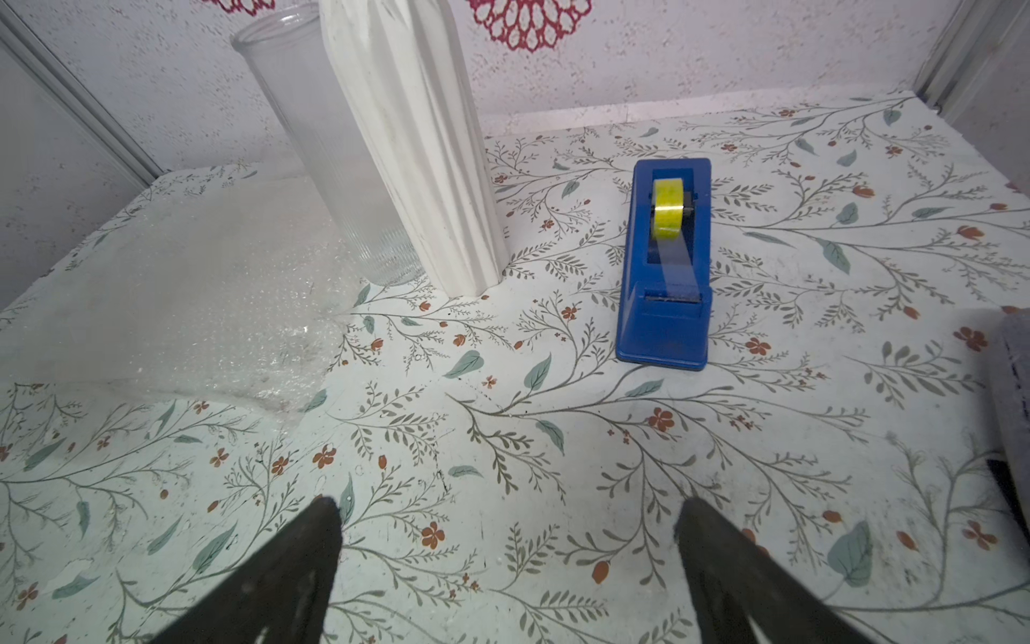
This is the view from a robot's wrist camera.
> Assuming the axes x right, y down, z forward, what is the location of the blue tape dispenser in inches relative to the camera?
[3.8, -0.5, 8.7]
